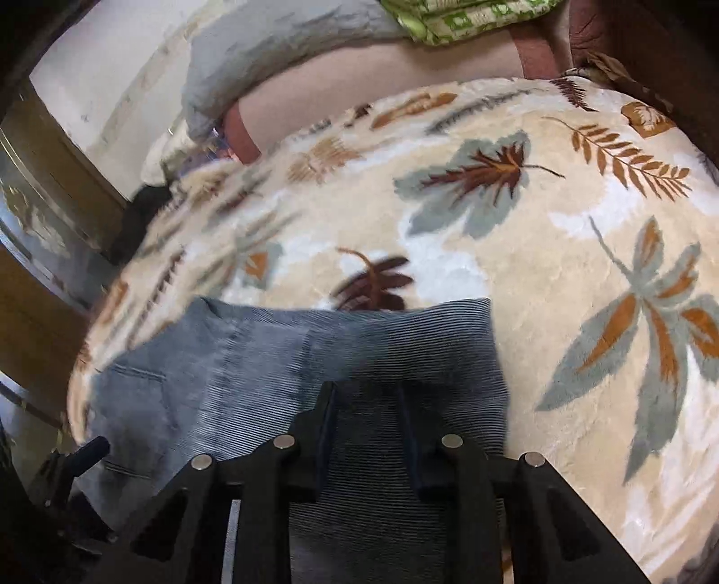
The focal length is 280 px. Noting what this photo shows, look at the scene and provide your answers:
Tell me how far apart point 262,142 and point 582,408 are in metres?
0.720

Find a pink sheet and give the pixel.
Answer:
(383, 77)

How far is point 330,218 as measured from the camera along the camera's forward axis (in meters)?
0.245

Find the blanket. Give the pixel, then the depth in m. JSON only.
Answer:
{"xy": [561, 269], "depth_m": 0.128}

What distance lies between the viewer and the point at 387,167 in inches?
10.08

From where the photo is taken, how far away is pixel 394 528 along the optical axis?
89 millimetres

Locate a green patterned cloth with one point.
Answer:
(468, 17)

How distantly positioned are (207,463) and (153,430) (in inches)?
7.00

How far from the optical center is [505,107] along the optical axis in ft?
0.813

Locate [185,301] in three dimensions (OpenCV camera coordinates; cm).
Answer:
(-22.2, -2.0, 29.2)

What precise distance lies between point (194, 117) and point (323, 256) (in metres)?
0.668

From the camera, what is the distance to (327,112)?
465 millimetres

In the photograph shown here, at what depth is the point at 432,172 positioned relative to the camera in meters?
0.222

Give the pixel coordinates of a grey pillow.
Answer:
(252, 58)

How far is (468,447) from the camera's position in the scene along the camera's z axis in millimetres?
72

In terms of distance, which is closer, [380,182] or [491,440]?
[491,440]

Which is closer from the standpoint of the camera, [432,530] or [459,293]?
[432,530]

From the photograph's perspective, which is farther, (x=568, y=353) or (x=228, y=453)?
(x=228, y=453)

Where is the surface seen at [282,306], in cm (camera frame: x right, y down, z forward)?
(-6.3, -0.8, 20.9)

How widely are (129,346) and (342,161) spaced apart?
41.6 cm

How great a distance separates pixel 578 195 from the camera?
0.478ft

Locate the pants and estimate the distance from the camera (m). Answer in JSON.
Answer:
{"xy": [252, 359], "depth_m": 0.159}
